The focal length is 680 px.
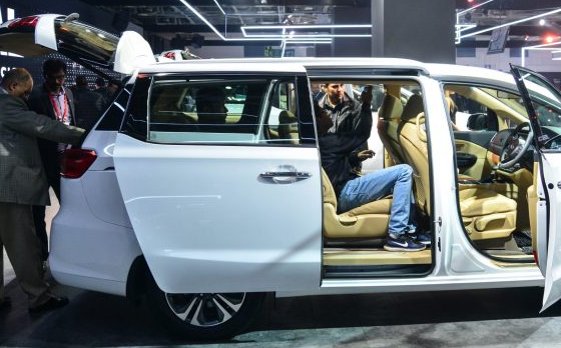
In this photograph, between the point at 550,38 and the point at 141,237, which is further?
the point at 550,38

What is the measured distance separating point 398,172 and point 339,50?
15903 millimetres

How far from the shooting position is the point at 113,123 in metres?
3.70

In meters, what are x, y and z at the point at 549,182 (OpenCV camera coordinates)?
(1.33, 0.04, 3.32)

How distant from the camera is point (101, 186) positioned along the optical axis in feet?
11.9

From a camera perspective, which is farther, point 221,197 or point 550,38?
point 550,38

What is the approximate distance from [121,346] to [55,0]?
1437 centimetres

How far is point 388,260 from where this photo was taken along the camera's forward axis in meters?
3.78

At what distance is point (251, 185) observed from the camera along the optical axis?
3451mm

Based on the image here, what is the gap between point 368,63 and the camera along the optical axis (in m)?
3.67

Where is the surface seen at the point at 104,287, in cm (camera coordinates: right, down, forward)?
(-93, 61, 370)

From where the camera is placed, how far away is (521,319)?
4.01 metres

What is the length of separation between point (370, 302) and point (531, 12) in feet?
64.4

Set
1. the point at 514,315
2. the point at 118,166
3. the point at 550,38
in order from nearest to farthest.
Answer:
the point at 118,166
the point at 514,315
the point at 550,38

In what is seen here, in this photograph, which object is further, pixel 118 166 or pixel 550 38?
pixel 550 38

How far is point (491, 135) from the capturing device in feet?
19.0

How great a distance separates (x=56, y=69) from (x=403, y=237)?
9.67 ft

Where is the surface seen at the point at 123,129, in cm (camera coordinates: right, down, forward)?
(-81, -23, 357)

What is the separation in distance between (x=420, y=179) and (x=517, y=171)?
698 mm

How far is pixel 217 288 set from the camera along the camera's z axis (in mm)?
3562

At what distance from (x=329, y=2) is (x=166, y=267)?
15.1 meters

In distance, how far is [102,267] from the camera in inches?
145

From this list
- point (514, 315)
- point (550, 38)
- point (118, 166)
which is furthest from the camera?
point (550, 38)
